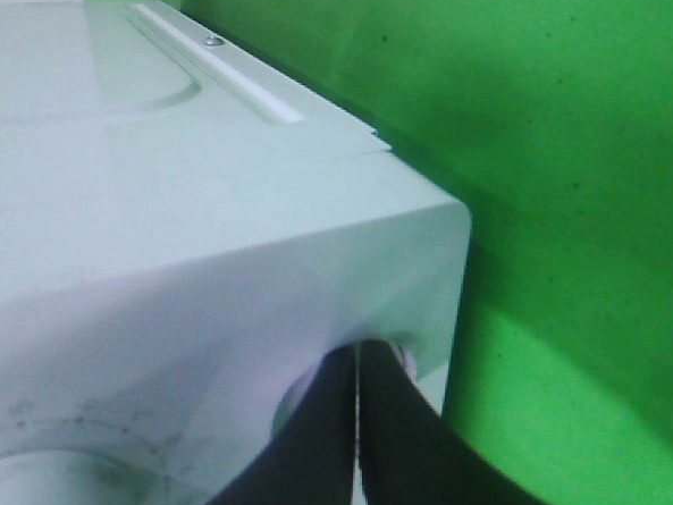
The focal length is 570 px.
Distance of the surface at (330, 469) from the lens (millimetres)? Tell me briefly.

73 millimeters from the camera.

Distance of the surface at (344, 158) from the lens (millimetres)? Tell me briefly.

126 millimeters from the camera.

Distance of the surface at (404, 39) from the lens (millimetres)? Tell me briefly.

143 millimeters from the camera.

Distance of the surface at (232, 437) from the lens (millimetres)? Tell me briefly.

107 millimeters from the camera.

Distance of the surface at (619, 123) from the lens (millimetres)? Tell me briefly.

99 millimeters from the camera.

